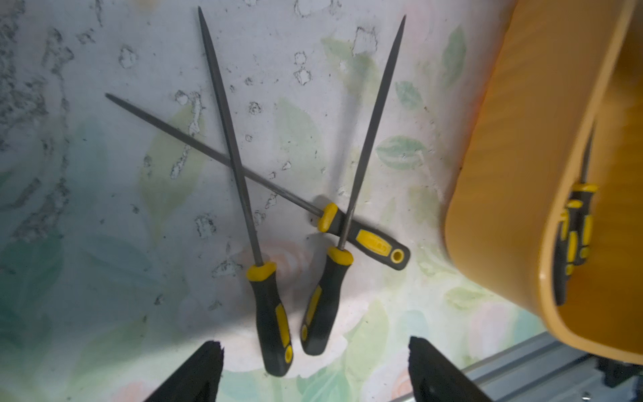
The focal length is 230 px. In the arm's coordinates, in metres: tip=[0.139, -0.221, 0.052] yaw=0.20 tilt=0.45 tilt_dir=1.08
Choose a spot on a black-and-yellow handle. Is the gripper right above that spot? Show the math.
Black-and-yellow handle: at (273, 330)
Spot straight below the gripper: (295, 292)
Gap right in the picture: about -0.015 m
Gap up in the picture: about -0.010 m
Picture right, in the arm's axes = (cos(yaw), sin(yaw)) = (cos(0.20), sin(0.20)) = (0.980, 0.199)
Picture up, in the arm's axes = (-sin(yaw), cos(yaw)) = (-0.199, 0.980)
Move = gap right * picture right + gap up * picture up = -0.015 * (0.980, 0.199) + (-0.010) * (-0.199, 0.980) = (-0.013, -0.013) m
New position = tip + move = (0.139, -0.221) + (-0.013, -0.013) = (0.126, -0.234) m
Distance to move = sqrt((-0.013)^2 + (-0.013)^2) = 0.018 m
Lined up (within 0.02 m)? 0.018 < 0.02, so yes
